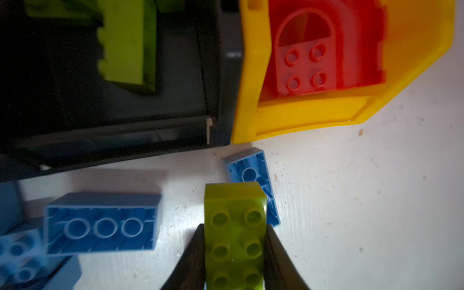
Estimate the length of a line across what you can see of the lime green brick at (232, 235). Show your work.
Real size ≈ 2.9 cm
Edge pixels: (204, 235), (264, 235)
Apparent size = 264 - 204 = 60 px
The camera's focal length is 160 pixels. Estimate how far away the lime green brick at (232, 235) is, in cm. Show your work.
Distance from the camera = focal length × real size / apparent size = 160 × 2.9 / 60 = 7.7 cm
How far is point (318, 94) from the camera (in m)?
0.112
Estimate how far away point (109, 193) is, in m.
0.125
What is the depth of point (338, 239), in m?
0.190
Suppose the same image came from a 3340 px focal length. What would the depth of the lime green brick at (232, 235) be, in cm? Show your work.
Distance from the camera = focal length × real size / apparent size = 3340 × 2.9 / 60 = 161.4 cm
